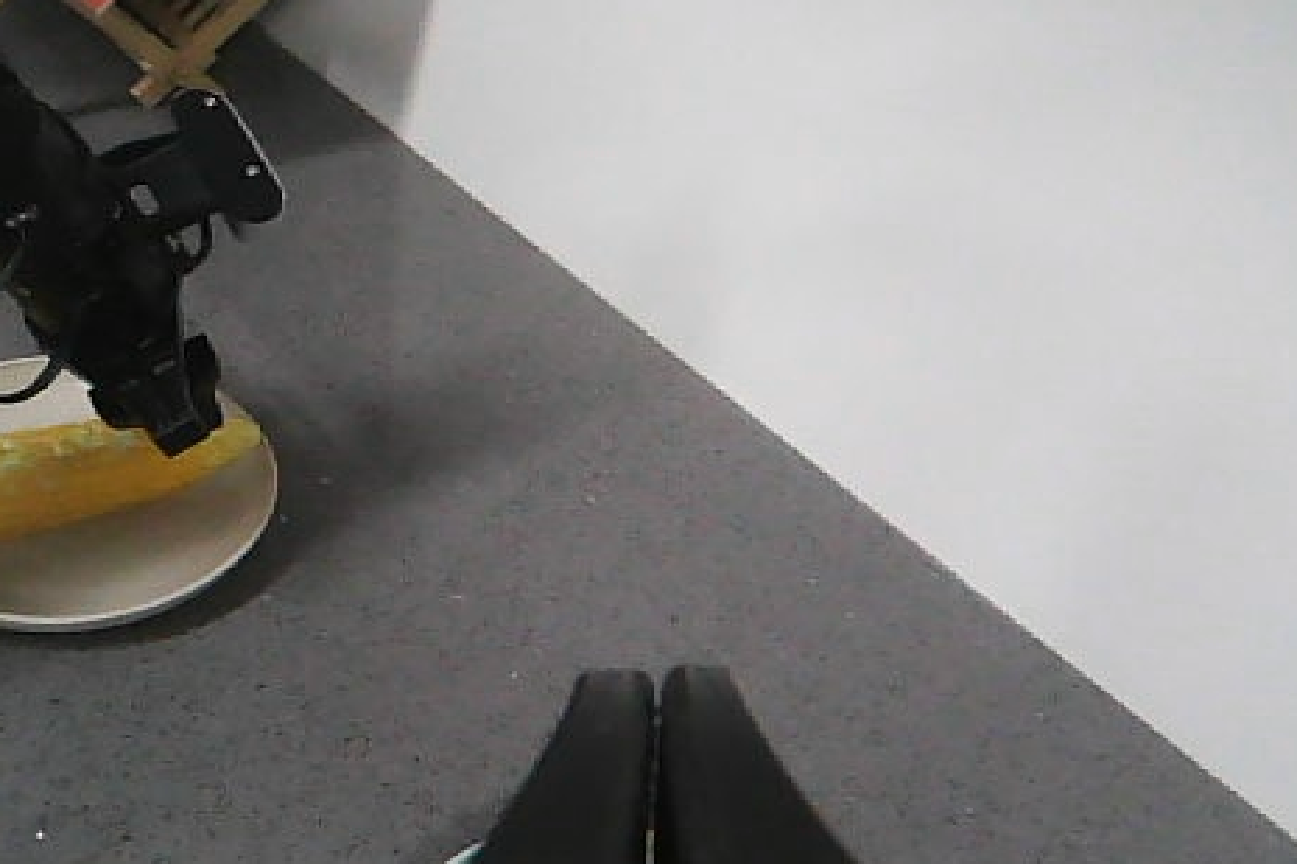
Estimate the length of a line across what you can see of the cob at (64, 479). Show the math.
Real size ≈ 4.7 cm
Edge pixels: (55, 426), (72, 520)
Size in the image = sqrt((72 - 55)^2 + (520 - 426)^2) = 96 px
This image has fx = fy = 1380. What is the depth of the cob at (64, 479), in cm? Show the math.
Depth = focal length * real size / size in the image = 1380 * 4.7 / 96 = 67.6 cm
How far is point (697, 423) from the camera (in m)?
0.90
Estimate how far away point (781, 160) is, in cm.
83.2
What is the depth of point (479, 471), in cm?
81.2
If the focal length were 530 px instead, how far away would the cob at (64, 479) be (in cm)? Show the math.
Depth = focal length * real size / size in the image = 530 * 4.7 / 96 = 25.9 cm
